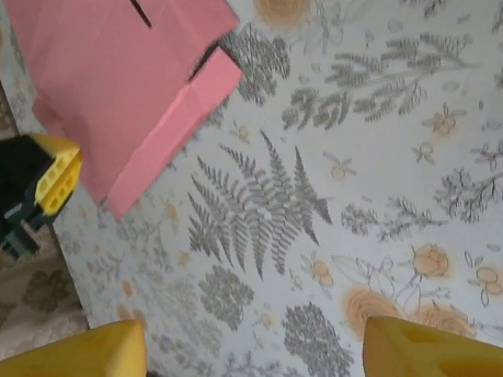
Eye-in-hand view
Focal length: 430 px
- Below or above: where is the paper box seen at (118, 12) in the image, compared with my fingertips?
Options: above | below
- above
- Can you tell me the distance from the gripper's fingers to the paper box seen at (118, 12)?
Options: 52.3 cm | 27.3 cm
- 27.3 cm
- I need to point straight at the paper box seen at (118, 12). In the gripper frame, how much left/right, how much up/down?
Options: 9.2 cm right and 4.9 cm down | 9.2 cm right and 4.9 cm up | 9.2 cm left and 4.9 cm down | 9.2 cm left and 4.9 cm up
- 9.2 cm left and 4.9 cm up
